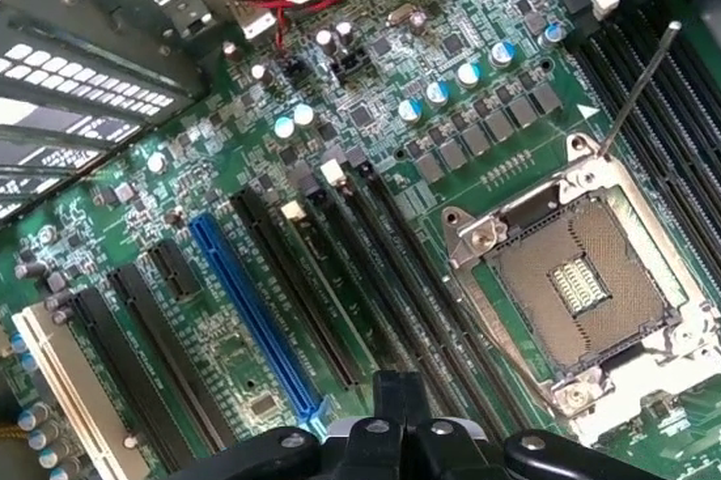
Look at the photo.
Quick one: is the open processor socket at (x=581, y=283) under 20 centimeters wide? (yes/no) Yes
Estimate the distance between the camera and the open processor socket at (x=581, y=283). The z-distance from the camera to the open processor socket at (x=581, y=283) is 20.0 centimeters.
